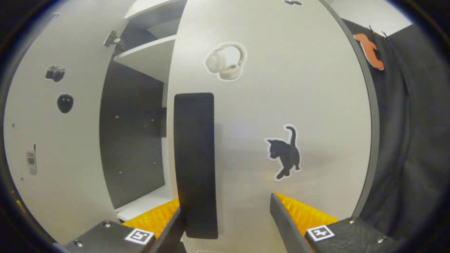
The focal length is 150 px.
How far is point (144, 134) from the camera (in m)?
0.418
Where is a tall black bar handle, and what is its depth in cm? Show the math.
Position in the image: (195, 163)
Endpoints: (175, 166), (215, 165)
Apparent size = sqrt((215 - 175)**2 + (166 - 165)**2) = 40 px
Actual size ~ 3.1 cm
Distance = focal length * actual size / apparent size = 150 * 3.1 / 40 = 11.6 cm
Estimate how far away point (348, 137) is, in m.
0.131
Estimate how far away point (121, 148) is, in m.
0.320
